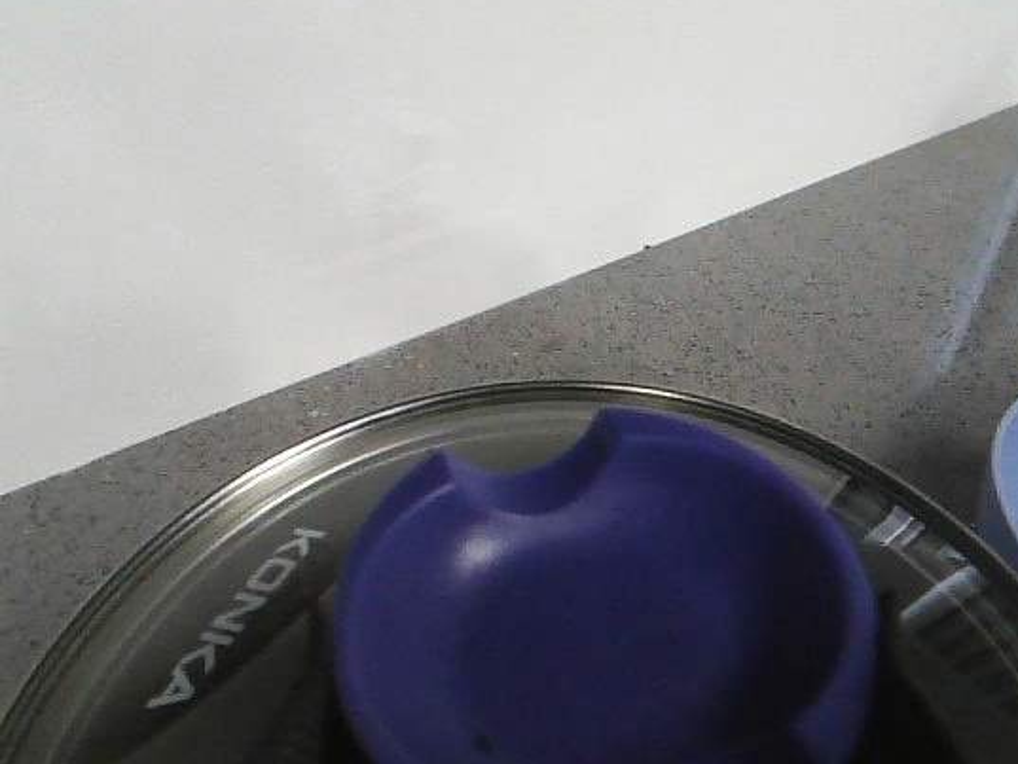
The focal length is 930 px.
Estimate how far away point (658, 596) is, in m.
0.107
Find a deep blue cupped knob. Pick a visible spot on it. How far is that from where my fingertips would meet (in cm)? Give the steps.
Where the fingertips would meet: pixel (604, 660), depth ≈ 11.6 cm
Deep blue cupped knob: pixel (609, 649), depth ≈ 10.4 cm
Forward = object depth − fingertip depth = 10.4 − 11.6 = -1.2 cm
Right of the fingertips ≈ 0.1 cm
Down from the fingertips ≈ -0.5 cm
Total distance = √(forward² + right² + down²) = √((-1.2)² + 0.1² + (-0.5)²) = 1.3 cm
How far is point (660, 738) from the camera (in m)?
0.098
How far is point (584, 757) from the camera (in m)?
0.096
